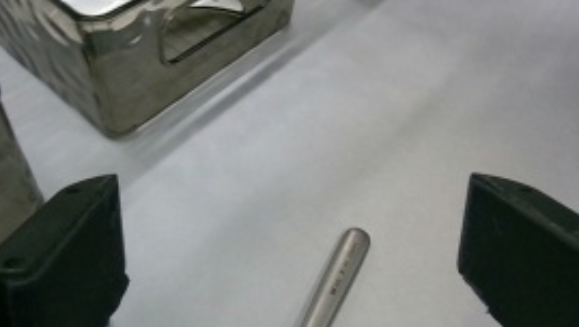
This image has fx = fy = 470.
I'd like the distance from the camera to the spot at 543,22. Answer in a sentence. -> The distance between the lens and the spot at 543,22 is 359 mm.
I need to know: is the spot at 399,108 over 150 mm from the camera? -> Yes.
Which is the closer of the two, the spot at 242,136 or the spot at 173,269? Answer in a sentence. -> Between the spot at 173,269 and the spot at 242,136, the nearer to the camera turns out to be the spot at 173,269.
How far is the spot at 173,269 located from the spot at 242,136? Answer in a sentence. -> The spot at 173,269 and the spot at 242,136 sit about 83 mm from each other.
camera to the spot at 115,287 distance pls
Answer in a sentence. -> Judging by eye, the spot at 115,287 is 91 mm from the camera.
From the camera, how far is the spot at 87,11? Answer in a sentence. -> The range from the camera to the spot at 87,11 is 261 mm.
